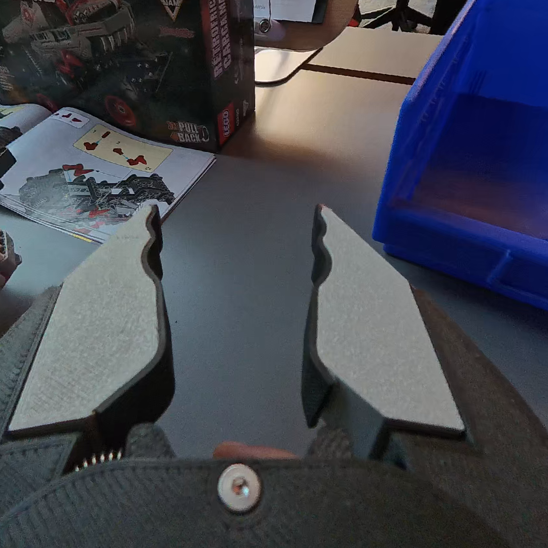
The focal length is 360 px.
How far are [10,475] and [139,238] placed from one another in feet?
0.219

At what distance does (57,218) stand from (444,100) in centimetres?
31.1

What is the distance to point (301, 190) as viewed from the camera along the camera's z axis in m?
0.286

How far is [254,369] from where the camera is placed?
19.4cm

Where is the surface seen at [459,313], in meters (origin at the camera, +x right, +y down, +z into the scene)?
(0.103, 0.021, 0.221)

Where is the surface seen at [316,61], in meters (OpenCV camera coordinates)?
(0.052, -0.277, 0.446)

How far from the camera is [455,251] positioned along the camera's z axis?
199 millimetres

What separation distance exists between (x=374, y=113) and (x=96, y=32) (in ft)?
0.876

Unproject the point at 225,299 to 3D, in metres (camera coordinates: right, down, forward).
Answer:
(-0.032, 0.014, 0.220)

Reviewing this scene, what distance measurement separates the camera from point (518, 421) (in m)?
0.070

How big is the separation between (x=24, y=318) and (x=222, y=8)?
0.269 meters

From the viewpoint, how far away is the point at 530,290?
19.6 centimetres

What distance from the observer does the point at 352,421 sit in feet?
0.235

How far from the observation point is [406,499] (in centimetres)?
5.4

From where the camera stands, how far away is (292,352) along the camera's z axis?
0.660 ft

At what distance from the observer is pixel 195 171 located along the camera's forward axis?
298 millimetres
